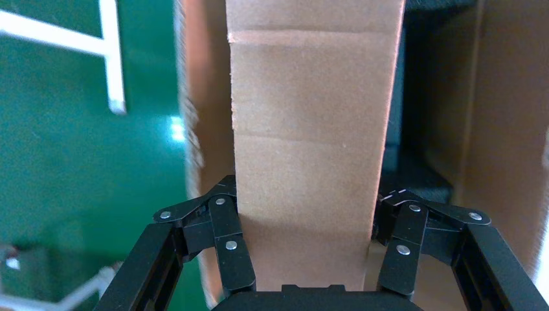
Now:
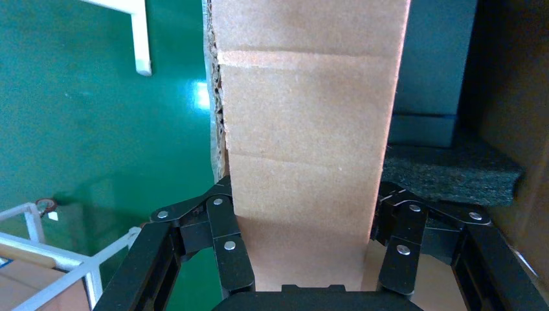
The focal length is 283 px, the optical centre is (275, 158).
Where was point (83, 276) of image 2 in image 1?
out of view
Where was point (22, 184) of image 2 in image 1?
out of view
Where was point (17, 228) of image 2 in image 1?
out of view
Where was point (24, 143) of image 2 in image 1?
out of view
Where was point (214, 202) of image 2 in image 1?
on the gripper
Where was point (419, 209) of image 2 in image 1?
on the gripper
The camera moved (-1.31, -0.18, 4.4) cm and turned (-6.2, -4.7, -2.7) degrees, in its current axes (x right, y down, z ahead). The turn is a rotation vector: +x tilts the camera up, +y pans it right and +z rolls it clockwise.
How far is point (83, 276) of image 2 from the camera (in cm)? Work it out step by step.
Match in image 1: out of view, so can't triangulate
Estimated depth ≈ 102.6 cm
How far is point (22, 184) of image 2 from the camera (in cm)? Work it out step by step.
Match in image 1: out of view, so can't triangulate
Estimated depth ≈ 180.1 cm
